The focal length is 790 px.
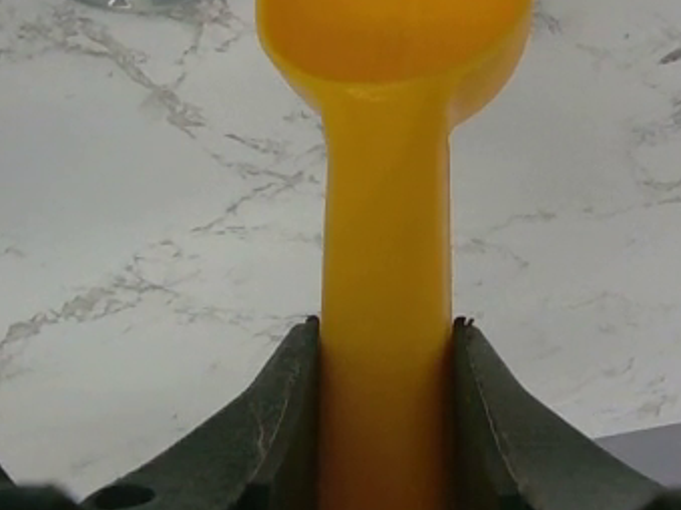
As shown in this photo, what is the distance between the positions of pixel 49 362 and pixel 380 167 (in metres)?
0.315

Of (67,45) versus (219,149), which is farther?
(219,149)

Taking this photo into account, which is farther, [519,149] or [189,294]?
[189,294]

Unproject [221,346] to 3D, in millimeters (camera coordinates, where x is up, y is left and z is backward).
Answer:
(-46, 59, -404)

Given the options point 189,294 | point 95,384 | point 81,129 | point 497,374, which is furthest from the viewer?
point 95,384

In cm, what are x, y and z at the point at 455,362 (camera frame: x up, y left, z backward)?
(-1.7, -1.9, -12.6)

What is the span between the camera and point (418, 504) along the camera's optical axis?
11.9cm

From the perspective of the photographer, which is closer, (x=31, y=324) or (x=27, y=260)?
(x=27, y=260)

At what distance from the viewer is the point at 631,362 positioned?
0.446 metres

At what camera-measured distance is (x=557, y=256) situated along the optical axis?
38.0 centimetres

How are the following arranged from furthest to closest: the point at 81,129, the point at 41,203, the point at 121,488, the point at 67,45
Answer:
the point at 41,203
the point at 81,129
the point at 67,45
the point at 121,488

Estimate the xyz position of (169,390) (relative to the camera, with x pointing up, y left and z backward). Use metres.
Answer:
(-0.071, 0.089, -0.424)

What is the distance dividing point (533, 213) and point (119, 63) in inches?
7.49

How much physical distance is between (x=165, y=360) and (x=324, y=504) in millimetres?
300

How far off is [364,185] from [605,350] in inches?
13.55

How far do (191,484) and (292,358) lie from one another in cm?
4.5

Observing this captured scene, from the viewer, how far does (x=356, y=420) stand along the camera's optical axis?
123 millimetres

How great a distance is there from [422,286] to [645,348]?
353 millimetres

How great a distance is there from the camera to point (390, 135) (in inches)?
5.27

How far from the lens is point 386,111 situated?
0.135 meters

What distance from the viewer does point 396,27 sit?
137 millimetres

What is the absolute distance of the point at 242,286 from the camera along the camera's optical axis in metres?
0.376

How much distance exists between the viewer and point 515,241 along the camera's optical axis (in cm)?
37.1
